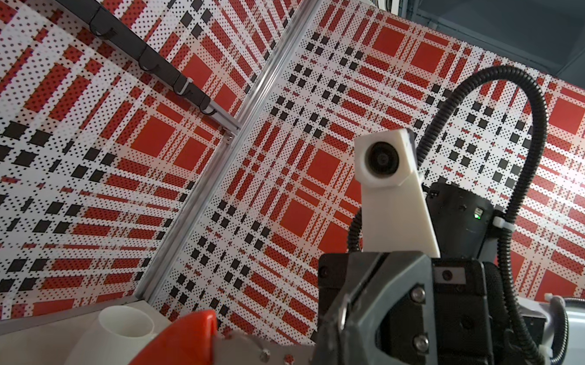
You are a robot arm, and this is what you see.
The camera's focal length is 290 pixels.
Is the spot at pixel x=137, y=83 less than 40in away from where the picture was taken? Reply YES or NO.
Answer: YES
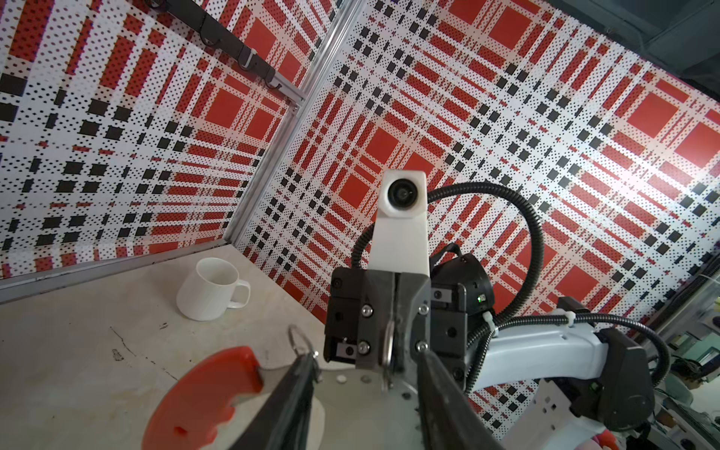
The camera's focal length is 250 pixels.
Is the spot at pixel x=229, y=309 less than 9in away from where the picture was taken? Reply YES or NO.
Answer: NO
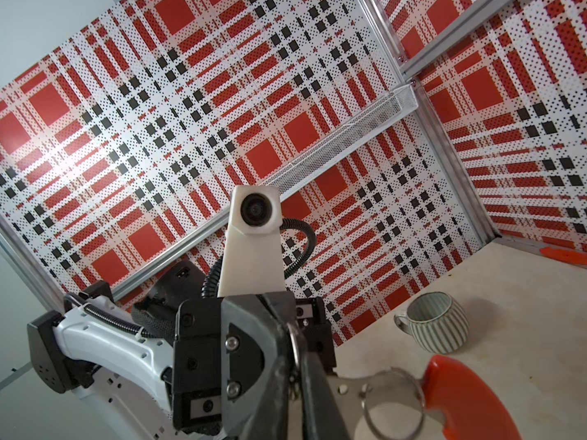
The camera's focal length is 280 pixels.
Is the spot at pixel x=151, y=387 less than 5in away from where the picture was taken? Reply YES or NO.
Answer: NO
